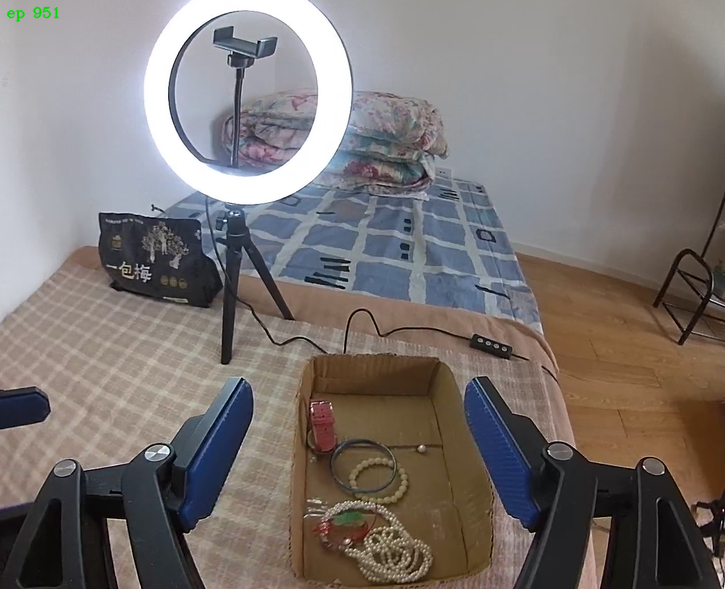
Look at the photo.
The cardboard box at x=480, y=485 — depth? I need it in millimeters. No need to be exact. 285 millimeters
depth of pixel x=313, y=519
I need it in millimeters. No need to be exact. 285 millimeters
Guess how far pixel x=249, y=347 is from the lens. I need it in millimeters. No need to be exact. 479 millimeters
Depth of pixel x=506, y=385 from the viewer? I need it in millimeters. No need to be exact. 463 millimeters
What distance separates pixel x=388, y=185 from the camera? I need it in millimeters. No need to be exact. 1108 millimeters
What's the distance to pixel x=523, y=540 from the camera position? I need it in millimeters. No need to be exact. 271 millimeters
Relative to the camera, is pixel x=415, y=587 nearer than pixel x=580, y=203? Yes
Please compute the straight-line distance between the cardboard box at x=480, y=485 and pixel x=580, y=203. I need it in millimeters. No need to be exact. 1605 millimeters
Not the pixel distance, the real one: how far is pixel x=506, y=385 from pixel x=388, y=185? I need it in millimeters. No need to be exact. 816 millimeters
